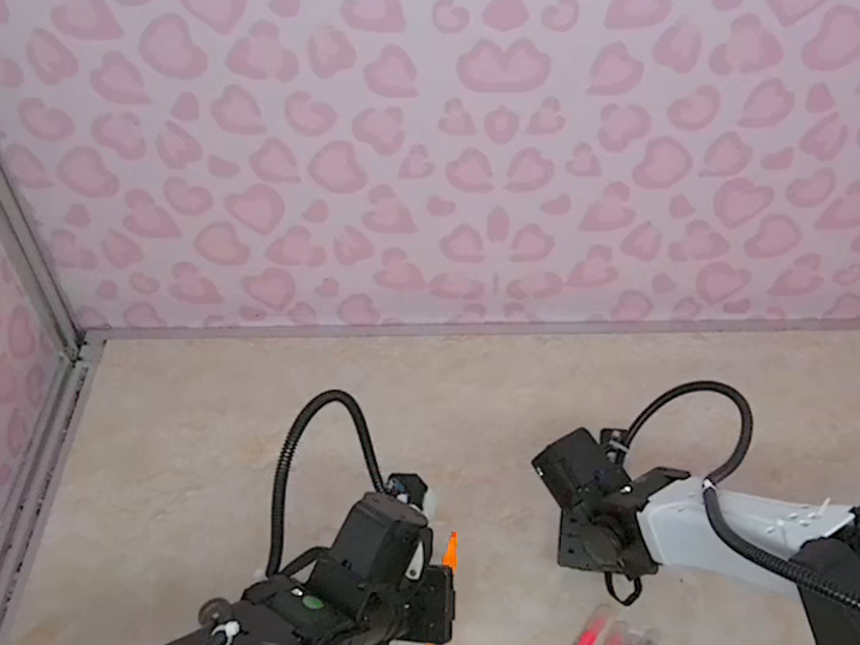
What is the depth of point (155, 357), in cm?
122.3
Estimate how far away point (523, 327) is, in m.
1.264
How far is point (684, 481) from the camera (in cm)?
73.3
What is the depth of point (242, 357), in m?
1.222
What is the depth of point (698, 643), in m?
0.946
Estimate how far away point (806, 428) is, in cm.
112.6
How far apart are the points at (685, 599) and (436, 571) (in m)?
0.333
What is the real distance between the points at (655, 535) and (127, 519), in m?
0.637
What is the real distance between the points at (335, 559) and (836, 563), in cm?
35.4
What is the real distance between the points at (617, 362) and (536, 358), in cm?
10.9
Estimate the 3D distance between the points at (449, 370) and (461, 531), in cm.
25.9
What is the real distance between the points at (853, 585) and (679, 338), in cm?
72.3
